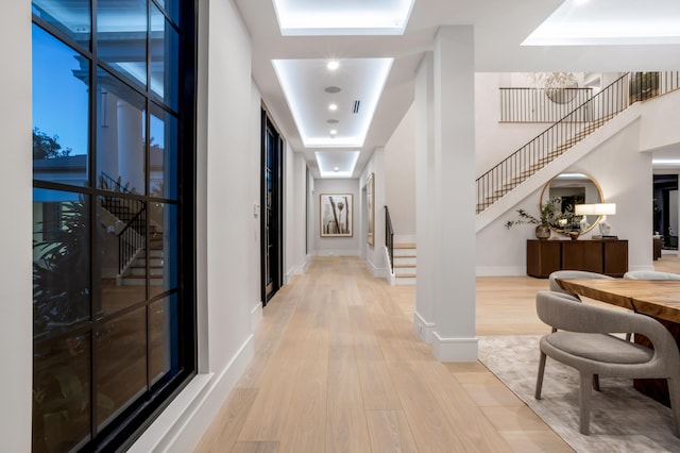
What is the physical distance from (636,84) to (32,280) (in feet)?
34.3

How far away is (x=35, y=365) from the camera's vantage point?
95 centimetres

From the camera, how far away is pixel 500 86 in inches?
350

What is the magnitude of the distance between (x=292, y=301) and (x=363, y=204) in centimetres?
641

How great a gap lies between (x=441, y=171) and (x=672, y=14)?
259 centimetres

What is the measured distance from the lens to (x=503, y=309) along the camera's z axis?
14.3ft

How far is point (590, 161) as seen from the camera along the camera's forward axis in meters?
7.32

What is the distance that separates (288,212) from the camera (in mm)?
6543

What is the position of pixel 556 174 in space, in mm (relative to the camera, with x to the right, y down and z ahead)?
(4578, -1091, 7324)

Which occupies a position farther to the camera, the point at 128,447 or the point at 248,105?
the point at 248,105

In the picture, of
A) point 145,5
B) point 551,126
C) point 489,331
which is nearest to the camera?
point 145,5

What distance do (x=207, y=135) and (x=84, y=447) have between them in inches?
59.2

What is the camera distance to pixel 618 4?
9.68 feet

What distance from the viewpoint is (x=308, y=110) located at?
17.1 feet

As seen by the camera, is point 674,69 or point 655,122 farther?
point 655,122

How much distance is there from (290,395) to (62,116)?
1.94 m

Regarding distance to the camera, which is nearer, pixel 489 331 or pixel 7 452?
pixel 7 452

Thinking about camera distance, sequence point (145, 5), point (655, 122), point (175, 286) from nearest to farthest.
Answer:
point (145, 5)
point (175, 286)
point (655, 122)

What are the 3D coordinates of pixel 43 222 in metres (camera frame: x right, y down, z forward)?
(-0.85, -0.01, 0.99)

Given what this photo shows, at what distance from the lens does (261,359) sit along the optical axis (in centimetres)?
284

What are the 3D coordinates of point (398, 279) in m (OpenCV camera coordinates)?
(1.08, 0.96, 6.32)

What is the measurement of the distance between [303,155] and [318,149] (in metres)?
0.71

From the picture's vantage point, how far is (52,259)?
1.02 meters
